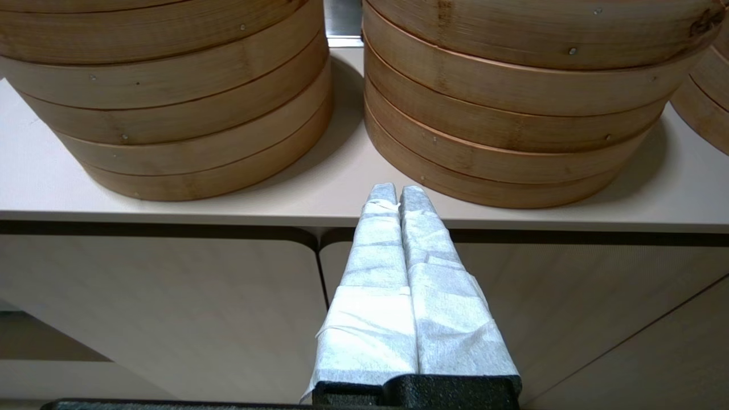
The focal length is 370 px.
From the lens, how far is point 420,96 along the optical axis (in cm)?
27.8

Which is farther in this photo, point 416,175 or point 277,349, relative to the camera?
point 277,349

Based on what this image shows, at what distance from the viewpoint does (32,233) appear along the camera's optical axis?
0.366m

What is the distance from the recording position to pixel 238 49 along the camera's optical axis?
0.834ft

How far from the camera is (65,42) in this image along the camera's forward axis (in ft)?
0.721

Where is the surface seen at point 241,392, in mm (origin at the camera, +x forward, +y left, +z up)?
(964, 325, -478)

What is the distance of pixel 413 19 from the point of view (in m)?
0.241

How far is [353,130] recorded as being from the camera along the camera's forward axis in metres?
0.396

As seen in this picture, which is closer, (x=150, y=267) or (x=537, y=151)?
(x=537, y=151)

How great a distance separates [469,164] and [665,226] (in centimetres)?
18.6

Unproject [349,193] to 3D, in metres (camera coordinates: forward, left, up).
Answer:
(0.344, 0.015, 0.016)

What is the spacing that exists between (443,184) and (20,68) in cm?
31.7

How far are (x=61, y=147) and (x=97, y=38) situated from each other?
23.8 cm

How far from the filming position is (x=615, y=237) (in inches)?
13.57

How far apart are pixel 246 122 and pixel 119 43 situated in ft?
0.326

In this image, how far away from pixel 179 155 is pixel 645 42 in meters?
0.331

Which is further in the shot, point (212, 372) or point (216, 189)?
point (212, 372)

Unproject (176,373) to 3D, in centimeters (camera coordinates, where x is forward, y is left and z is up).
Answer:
(83.6, 43.1, -37.3)

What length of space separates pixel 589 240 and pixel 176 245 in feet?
1.329

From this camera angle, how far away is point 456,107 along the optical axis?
0.266m

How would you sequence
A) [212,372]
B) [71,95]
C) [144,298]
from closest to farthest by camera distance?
[71,95] → [144,298] → [212,372]

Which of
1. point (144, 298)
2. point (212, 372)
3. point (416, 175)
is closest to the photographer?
point (416, 175)

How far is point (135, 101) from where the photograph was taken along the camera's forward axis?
25.4 centimetres
